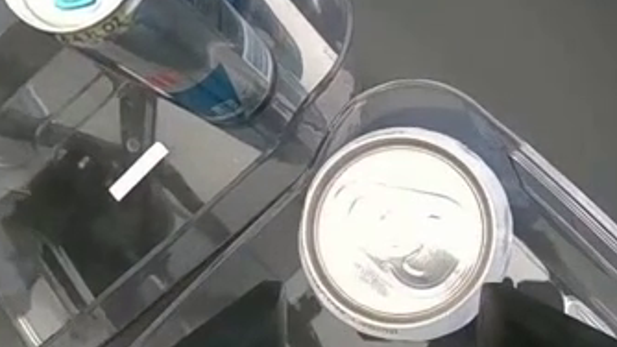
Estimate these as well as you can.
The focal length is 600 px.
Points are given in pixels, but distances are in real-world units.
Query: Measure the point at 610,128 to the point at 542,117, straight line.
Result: 3.1 cm
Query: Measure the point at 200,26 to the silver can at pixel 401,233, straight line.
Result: 11.4 cm
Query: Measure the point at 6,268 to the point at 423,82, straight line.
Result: 25.4 cm
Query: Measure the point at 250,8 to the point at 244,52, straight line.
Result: 6.9 cm
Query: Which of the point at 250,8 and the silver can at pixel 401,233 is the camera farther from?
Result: the point at 250,8
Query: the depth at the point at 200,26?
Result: 22.6 cm
